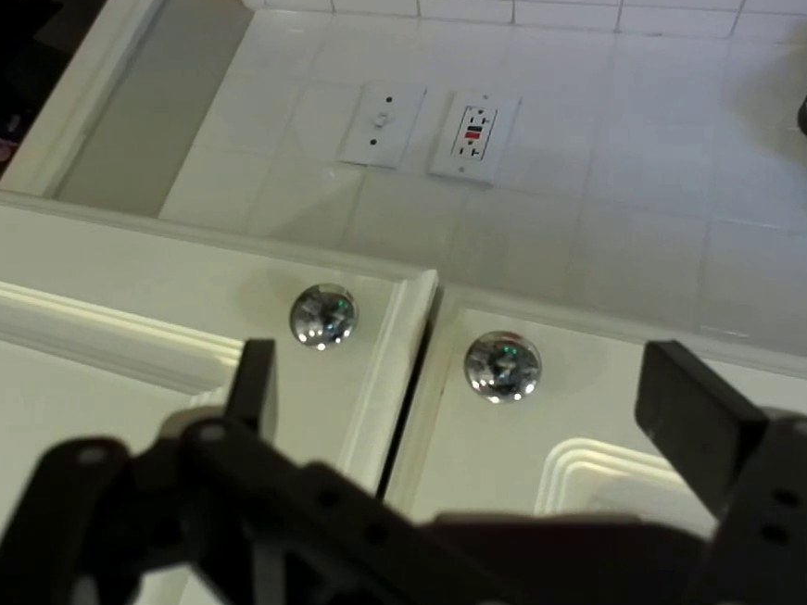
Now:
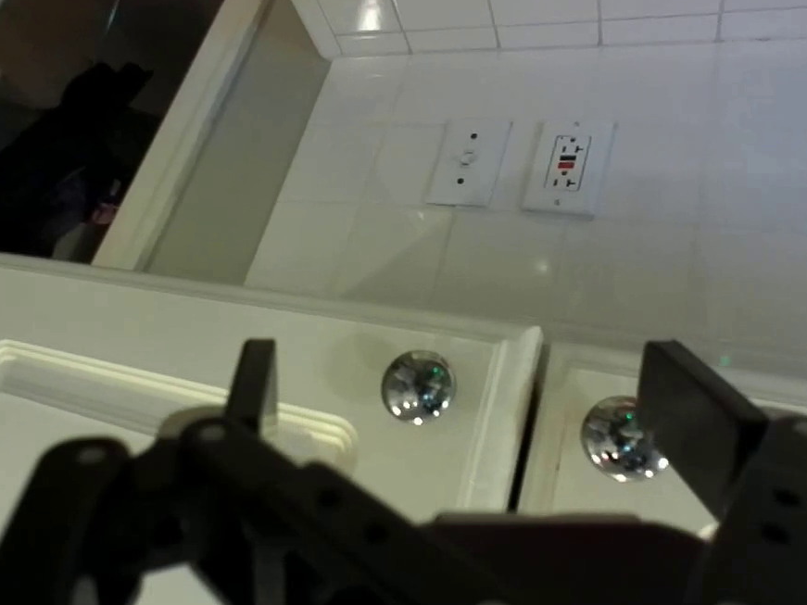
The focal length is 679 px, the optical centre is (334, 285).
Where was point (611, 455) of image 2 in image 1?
[488, 381]
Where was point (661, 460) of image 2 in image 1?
[528, 387]
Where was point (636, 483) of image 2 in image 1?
[506, 404]
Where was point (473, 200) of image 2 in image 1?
[384, 161]
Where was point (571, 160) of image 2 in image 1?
[477, 131]
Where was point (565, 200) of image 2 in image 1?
[469, 168]
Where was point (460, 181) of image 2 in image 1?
[372, 141]
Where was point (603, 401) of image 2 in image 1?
[484, 335]
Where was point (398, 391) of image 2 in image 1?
[305, 321]
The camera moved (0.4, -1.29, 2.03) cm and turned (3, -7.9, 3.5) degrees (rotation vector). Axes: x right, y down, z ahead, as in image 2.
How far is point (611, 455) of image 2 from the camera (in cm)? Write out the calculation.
In image 1: (488, 381)
Lens distortion: small
Corrected for the turn = (488, 381) rotated by (-3, 7.9, -3.5) degrees = (599, 409)
Shift in y = 409 - 455 = -46 px
Pixels from centre = 409 - 285 = 124 px
Depth = (focal length × move down - pixels from centre × move ahead) / shift = (679 × (-1.29) - 124 × 2.03) / (-46) = (-875.91 - 251.72) / (-46) = -1127.63 / (-46) = 24.5 cm
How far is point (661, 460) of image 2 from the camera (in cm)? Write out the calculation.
In image 1: (528, 387)
Lens distortion: small
Corrected for the turn = (528, 387) rotated by (-3, 7.9, -3.5) degrees = (644, 414)
Shift in y = 414 - 460 = -46 px
Pixels from centre = 414 - 285 = 129 px
Depth = (focal length × move down - pixels from centre × move ahead) / shift = (679 × (-1.29) - 129 × 2.03) / (-46) = (-875.91 - 261.87) / (-46) = -1137.78 / (-46) = 24.7 cm
